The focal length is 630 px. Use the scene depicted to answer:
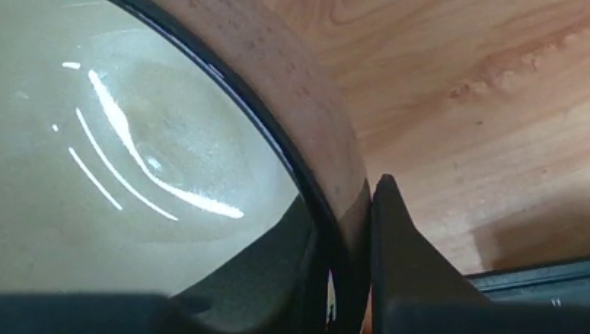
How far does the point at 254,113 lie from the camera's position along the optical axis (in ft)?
0.320

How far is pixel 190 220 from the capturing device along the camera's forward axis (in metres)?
0.175

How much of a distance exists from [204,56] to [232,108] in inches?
2.50

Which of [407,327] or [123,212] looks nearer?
[407,327]

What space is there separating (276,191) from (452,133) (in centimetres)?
6.9

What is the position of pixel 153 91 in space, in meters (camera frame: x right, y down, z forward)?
(-0.035, -0.019, 0.161)

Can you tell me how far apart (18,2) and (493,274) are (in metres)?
0.147

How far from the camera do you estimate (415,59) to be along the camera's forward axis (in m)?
0.200

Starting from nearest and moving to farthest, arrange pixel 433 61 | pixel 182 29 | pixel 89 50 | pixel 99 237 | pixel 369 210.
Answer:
1. pixel 182 29
2. pixel 369 210
3. pixel 89 50
4. pixel 99 237
5. pixel 433 61

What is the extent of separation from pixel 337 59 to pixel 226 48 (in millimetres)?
118

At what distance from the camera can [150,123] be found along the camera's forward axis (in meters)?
0.166

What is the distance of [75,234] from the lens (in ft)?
0.570

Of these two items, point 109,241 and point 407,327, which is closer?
point 407,327

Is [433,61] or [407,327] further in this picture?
[433,61]

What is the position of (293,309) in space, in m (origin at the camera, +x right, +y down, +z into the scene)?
(0.000, 0.016, 0.074)

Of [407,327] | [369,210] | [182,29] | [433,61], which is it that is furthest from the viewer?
[433,61]

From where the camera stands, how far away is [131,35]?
15.1 cm

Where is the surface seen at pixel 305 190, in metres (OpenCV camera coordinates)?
(0.002, 0.004, 0.101)

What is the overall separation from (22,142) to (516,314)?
15.3cm

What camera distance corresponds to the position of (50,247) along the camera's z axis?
173 millimetres

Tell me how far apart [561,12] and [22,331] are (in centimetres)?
17.4

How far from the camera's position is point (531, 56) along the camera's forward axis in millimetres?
181

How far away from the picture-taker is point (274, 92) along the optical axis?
103 mm
